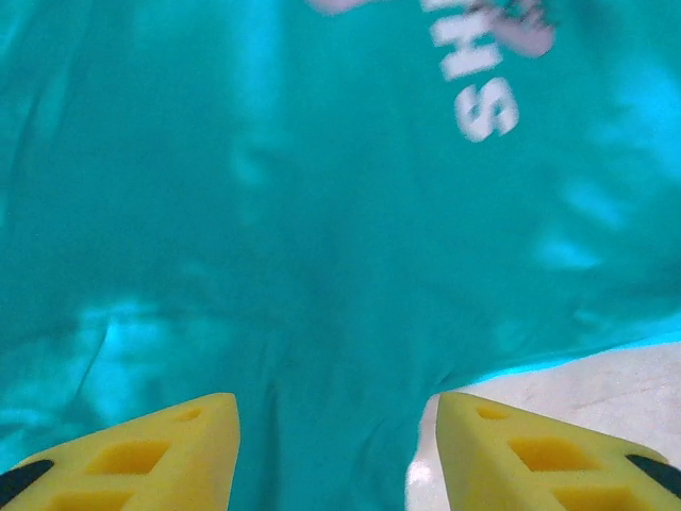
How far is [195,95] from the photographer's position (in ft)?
0.533

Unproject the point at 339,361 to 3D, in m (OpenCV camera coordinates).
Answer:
(0.002, 0.043, 0.172)

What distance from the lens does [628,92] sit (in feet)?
0.799

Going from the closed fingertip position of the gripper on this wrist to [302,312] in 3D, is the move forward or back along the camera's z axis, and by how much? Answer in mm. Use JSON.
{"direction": "forward", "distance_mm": 76}

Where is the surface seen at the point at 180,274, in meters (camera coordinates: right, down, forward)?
(-0.059, 0.007, 0.158)

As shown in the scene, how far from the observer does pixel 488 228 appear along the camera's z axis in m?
0.202

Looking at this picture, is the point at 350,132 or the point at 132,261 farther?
the point at 350,132

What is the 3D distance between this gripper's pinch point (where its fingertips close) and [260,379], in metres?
0.075

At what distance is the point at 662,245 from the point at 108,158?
0.297 metres

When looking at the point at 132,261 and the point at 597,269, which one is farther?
the point at 597,269

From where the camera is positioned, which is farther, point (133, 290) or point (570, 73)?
point (570, 73)

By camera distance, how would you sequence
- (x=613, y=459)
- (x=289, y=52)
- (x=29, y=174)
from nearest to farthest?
(x=613, y=459), (x=29, y=174), (x=289, y=52)

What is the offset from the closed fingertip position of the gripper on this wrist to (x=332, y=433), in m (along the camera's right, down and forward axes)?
(-0.002, 0.037, 0.076)

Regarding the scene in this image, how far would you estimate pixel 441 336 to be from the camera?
7.46 inches

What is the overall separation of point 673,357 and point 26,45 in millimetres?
361

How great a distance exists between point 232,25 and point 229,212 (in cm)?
7.7

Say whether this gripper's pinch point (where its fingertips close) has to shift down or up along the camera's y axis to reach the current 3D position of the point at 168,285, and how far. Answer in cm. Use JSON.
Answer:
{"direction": "up", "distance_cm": 2.4}

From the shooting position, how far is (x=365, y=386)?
0.176 meters

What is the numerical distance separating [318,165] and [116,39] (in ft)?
0.291

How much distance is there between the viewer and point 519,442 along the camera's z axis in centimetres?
7.0

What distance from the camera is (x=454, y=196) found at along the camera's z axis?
0.646 ft

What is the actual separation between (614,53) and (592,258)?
122 millimetres

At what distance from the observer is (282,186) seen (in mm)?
173

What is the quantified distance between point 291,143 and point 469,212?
3.54 inches

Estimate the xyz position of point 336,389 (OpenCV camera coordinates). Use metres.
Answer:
(0.001, 0.054, 0.171)

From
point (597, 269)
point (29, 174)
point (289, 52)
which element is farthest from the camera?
point (597, 269)

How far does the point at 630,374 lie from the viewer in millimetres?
242
